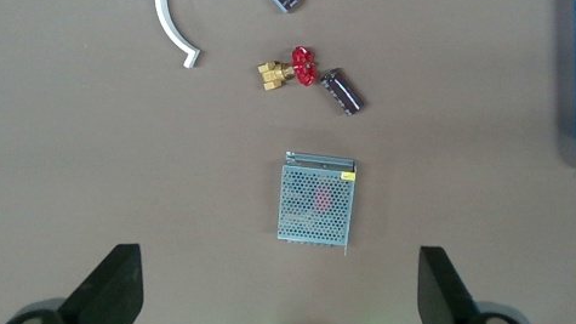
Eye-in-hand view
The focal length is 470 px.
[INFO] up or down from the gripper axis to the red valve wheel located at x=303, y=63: up
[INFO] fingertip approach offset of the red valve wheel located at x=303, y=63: 0.442 m
